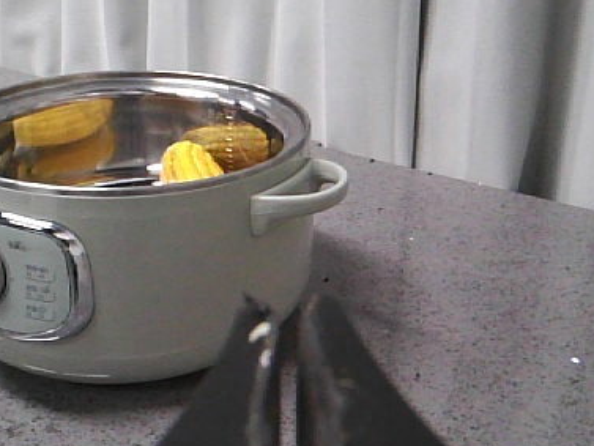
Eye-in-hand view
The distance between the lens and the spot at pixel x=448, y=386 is 0.486 m.
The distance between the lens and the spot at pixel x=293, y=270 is 0.490 m.
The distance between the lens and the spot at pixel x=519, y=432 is 0.453 m.
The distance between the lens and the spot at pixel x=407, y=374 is 0.496 m.
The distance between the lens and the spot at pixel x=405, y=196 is 0.743 m.
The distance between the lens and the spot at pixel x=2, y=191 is 0.410 m.
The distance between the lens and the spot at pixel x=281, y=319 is 0.497 m.
